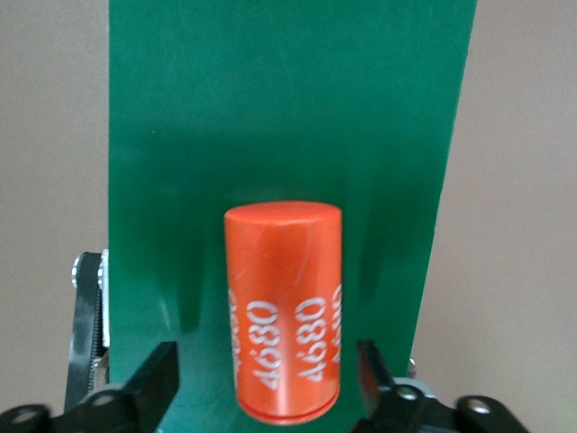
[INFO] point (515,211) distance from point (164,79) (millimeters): 248
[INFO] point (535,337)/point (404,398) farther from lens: point (535,337)
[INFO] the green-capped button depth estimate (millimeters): not visible
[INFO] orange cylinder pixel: (284,316)
